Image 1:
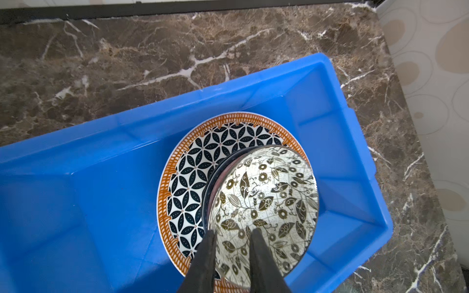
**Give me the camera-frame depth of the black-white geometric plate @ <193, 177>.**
around 8.4in

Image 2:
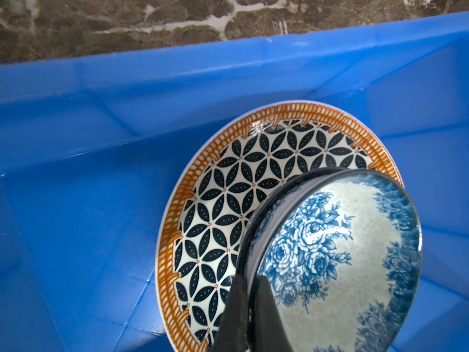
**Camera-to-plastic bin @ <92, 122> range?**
around 4.2in

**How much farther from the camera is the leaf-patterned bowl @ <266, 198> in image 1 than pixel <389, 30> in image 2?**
3.1in

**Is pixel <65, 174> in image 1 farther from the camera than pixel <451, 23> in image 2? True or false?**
true

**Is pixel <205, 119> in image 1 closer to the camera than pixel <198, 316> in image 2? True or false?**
false

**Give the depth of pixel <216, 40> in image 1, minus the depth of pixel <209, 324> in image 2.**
5.5in

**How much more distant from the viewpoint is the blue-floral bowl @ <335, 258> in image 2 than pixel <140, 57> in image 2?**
around 2.3in

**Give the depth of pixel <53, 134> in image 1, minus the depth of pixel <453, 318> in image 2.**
-1.4in

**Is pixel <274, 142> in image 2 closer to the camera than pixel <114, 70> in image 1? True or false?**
true

